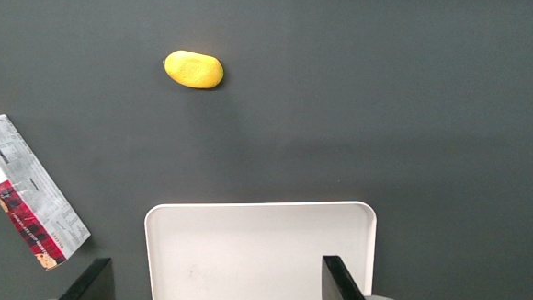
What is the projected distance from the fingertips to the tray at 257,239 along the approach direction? 405 mm from the fingertips.
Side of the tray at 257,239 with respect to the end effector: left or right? The answer is right.
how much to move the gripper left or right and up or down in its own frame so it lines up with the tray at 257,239 Move the gripper 41 mm right and 176 mm down.
